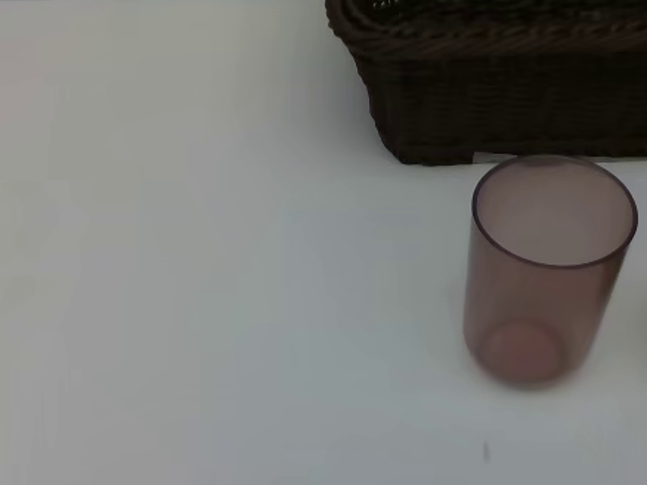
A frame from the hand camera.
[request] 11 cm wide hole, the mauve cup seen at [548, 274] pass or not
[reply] yes
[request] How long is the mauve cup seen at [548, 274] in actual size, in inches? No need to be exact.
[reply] I'd say 4 in.
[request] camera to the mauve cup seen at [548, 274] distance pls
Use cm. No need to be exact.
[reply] Roughly 36 cm.
